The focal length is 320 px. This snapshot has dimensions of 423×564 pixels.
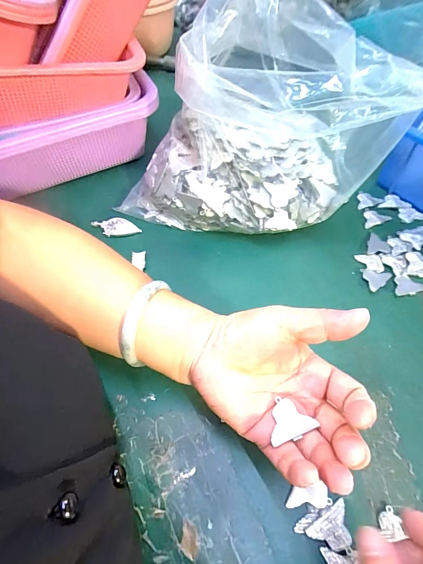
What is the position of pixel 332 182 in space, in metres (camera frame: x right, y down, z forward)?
(0.132, -0.109, 0.354)

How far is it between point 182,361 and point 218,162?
219mm

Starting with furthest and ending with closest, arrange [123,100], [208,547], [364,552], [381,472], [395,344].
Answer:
1. [123,100]
2. [395,344]
3. [381,472]
4. [208,547]
5. [364,552]

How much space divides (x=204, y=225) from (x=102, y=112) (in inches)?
6.78

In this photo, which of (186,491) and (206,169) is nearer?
(186,491)

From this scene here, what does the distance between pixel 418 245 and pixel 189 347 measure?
28.9cm

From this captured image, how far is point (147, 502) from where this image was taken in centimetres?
23.7

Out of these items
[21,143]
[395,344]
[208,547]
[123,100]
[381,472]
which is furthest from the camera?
[123,100]

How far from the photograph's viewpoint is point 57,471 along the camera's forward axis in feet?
0.45

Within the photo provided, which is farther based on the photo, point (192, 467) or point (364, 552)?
point (192, 467)

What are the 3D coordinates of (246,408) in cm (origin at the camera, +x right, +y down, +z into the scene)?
(2.2, 8.2, 21.1)

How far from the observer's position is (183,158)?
360 millimetres

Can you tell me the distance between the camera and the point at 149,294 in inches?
9.26

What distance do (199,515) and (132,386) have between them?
4.34 inches

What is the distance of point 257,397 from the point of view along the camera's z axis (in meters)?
0.22

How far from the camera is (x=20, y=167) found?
36.4 cm

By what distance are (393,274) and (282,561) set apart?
10.65 inches

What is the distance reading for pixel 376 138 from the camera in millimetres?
291

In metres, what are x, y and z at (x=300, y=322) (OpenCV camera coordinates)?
(0.056, 0.025, 0.205)

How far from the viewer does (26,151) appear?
1.139 ft

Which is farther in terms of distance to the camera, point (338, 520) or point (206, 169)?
point (206, 169)

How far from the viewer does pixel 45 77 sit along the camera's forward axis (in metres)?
0.31

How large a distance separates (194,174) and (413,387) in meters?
0.29
